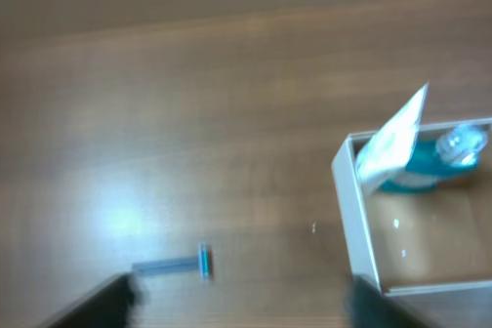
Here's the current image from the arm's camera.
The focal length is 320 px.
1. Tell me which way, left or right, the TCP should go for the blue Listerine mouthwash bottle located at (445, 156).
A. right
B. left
A. right
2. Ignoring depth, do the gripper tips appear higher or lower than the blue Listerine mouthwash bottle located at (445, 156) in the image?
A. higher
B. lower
B. lower
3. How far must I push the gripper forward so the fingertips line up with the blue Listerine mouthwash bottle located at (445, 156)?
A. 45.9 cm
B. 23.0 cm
B. 23.0 cm
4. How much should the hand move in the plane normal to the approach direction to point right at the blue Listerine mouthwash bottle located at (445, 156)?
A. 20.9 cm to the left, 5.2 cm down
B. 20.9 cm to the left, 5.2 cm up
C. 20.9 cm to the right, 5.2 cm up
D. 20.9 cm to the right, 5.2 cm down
D. 20.9 cm to the right, 5.2 cm down
